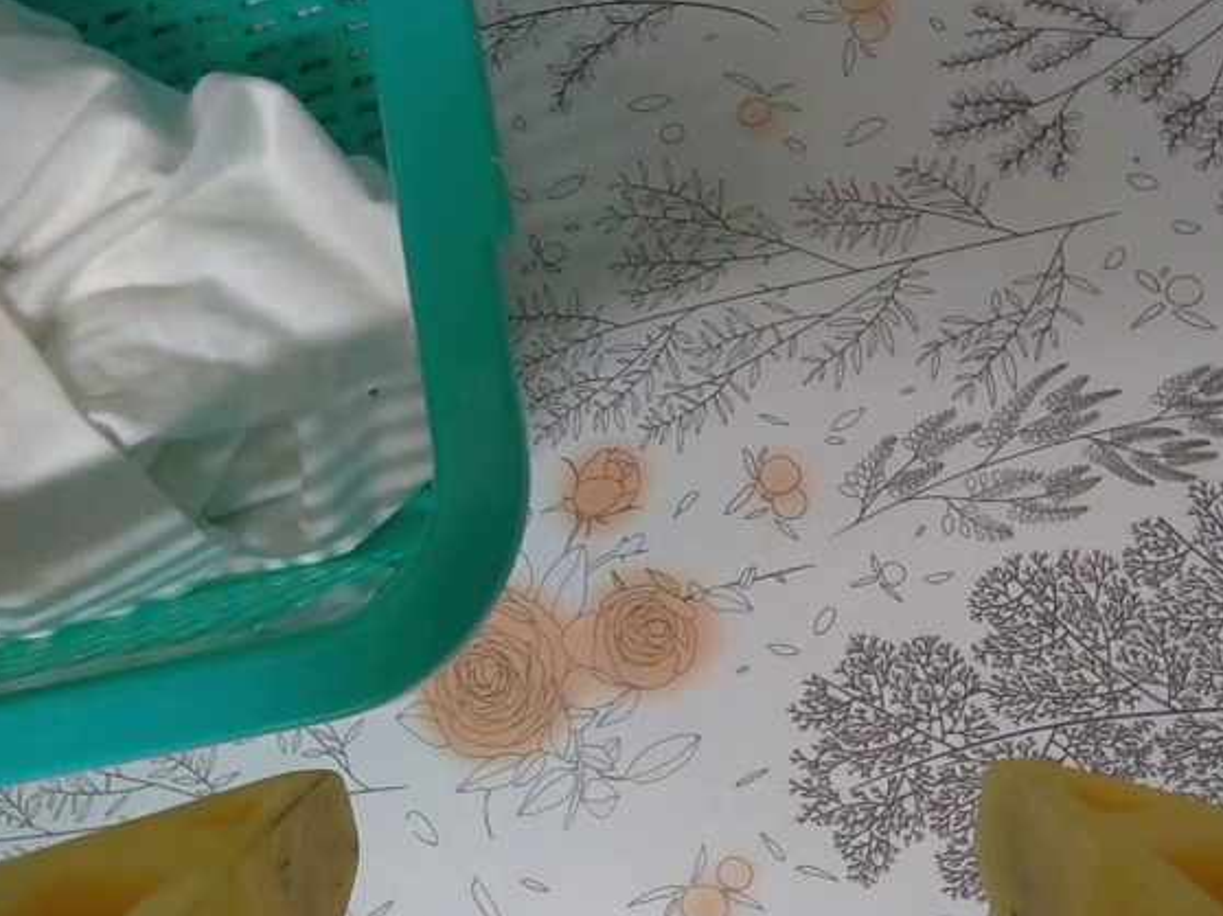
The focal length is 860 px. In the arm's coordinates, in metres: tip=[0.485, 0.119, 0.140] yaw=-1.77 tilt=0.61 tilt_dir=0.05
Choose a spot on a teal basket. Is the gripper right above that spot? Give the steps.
Teal basket: pixel (202, 682)
Spot straight below the gripper: (743, 695)
Error right in the image ~ -0.070 m
Error up in the image ~ 0.011 m
Image right, in the arm's axes = (cos(yaw), sin(yaw)) = (cos(-1.77), sin(-1.77)) = (-0.198, -0.980)
Image up, in the arm's axes = (-sin(yaw), cos(yaw)) = (0.980, -0.198)
Move = error right * image right + error up * image up = -0.070 * (-0.198, -0.980) + 0.011 * (0.980, -0.198) = (0.025, 0.066) m
Goal = tip + move = (0.485, 0.119) + (0.025, 0.066) = (0.510, 0.185) m
Distance to move = sqrt(0.025**2 + 0.066**2) = 0.071 m
Lined up (within 0.02 m)? 0.071 >= 0.02, so no
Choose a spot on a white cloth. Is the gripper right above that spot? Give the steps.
White cloth: pixel (189, 397)
Spot straight below the gripper: (743, 695)
Error right in the image ~ -0.150 m
Error up in the image ~ 0.081 m
Image right, in the arm's axes = (cos(yaw), sin(yaw)) = (cos(-1.77), sin(-1.77)) = (-0.198, -0.980)
Image up, in the arm's axes = (-sin(yaw), cos(yaw)) = (0.980, -0.198)
Move = error right * image right + error up * image up = -0.150 * (-0.198, -0.980) + 0.081 * (0.980, -0.198) = (0.109, 0.131) m
Goal = tip + move = (0.485, 0.119) + (0.109, 0.131) = (0.594, 0.250) m
Distance to move = sqrt(0.109**2 + 0.131**2) = 0.170 m
Lined up (within 0.02 m)? 0.170 >= 0.02, so no
